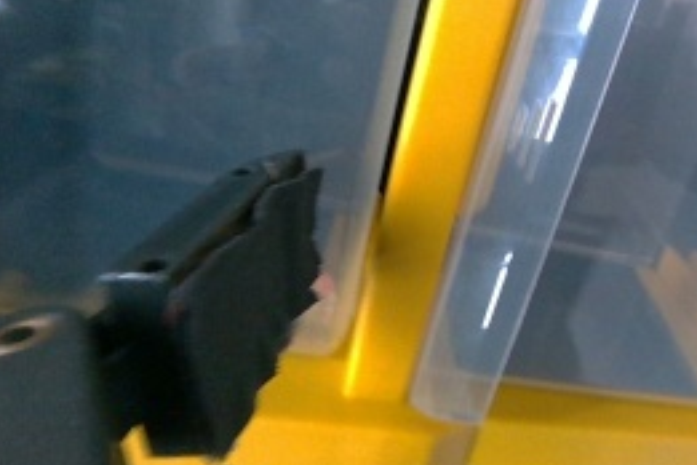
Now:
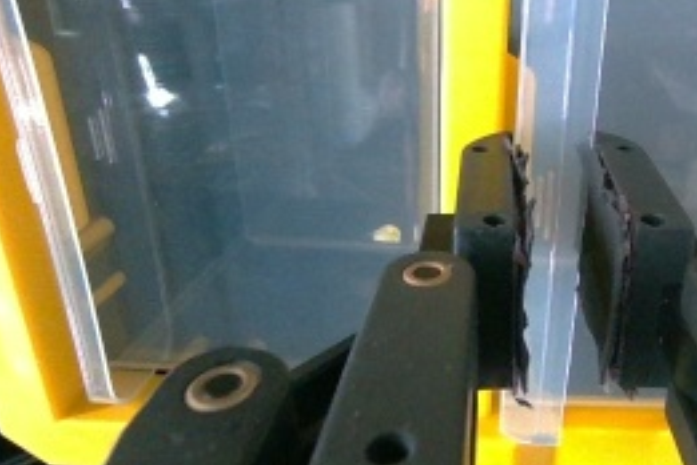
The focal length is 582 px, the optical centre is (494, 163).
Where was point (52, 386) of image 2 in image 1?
out of view
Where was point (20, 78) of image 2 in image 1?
out of view
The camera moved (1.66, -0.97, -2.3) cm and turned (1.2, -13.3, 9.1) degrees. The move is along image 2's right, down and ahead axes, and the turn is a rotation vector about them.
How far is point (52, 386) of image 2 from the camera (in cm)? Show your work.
Match in image 1: out of view, so can't triangulate
Estimated depth ~ 10.6 cm
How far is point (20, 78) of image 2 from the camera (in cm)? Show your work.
Match in image 1: out of view, so can't triangulate
Estimated depth ~ 8.4 cm
